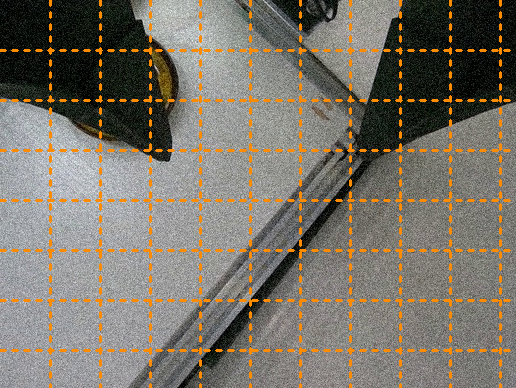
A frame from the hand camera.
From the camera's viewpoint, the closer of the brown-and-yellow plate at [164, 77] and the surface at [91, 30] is the surface at [91, 30].
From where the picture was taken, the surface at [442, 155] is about 47.8 centimeters away.
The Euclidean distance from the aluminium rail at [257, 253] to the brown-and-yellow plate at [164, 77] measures 27.3 centimeters.
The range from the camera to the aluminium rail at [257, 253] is 44.9 centimeters.
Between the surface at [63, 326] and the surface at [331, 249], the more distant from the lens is the surface at [331, 249].
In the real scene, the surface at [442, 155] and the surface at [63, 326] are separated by 58.4 centimeters, point to point.
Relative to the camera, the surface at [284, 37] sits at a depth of 46.4 centimeters.
